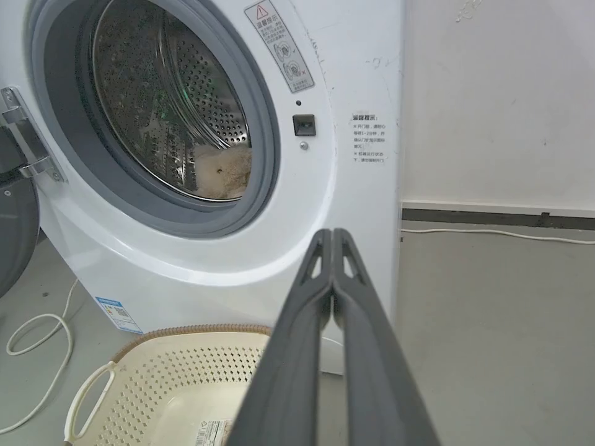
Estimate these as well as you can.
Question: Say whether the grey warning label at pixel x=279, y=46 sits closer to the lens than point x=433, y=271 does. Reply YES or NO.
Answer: YES

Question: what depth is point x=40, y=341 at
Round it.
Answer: 78 cm

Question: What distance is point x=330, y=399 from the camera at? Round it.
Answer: 54 cm

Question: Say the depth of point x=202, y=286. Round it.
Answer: 51 cm

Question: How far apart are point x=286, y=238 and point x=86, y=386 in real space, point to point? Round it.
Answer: 37 cm

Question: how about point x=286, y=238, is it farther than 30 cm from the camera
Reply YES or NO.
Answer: YES

